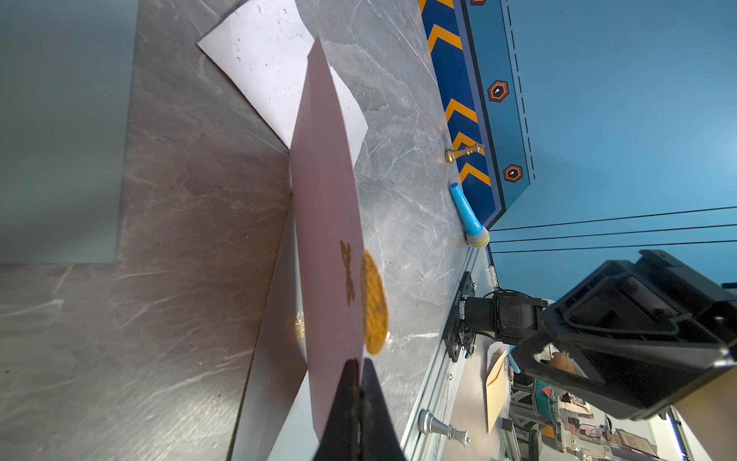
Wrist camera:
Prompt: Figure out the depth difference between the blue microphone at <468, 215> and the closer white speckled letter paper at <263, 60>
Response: approximately 0.371 metres

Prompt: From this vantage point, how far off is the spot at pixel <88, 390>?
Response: approximately 0.128 metres

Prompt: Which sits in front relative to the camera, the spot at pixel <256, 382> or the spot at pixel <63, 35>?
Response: the spot at pixel <63, 35>

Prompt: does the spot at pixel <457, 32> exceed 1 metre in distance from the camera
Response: no

